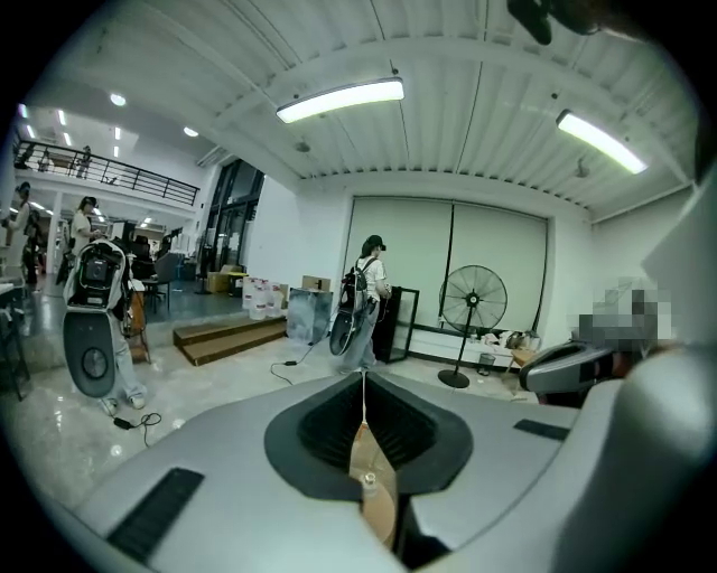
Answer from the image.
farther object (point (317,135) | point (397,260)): Point (397,260)
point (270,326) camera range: 8.4 feet
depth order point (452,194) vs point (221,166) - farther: Point (221,166)
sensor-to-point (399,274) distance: 9.0 feet
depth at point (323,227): 9.7 feet
